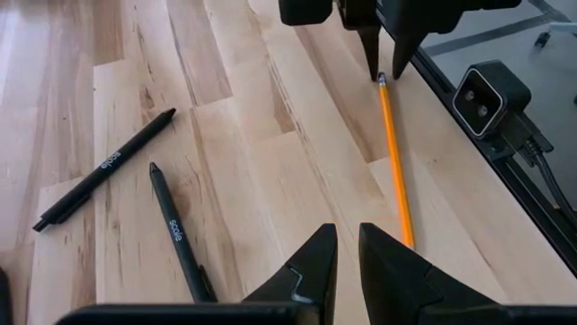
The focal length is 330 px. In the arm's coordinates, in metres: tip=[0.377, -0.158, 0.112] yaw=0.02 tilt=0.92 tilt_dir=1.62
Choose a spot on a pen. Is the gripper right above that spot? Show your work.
Pen: at (104, 168)
Where the gripper would land: (348, 315)
Offset right in the picture: about -0.199 m
Offset up in the picture: about 0.114 m
Picture right, in the arm's axes = (cos(yaw), sin(yaw)) = (cos(0.02), sin(0.02)) = (1.000, 0.020)
Picture up, in the arm's axes = (-sin(yaw), cos(yaw)) = (-0.020, 1.000)
Move = offset right * picture right + offset up * picture up = -0.199 * (1.000, 0.020) + 0.114 * (-0.020, 1.000) = (-0.201, 0.110) m
Goal = tip + move = (0.377, -0.158) + (-0.201, 0.110) = (0.176, -0.048) m
Length of the move = sqrt((-0.201)^2 + 0.110^2) = 0.229 m
Lined up (within 0.02 m)? 0.229 >= 0.02, so no
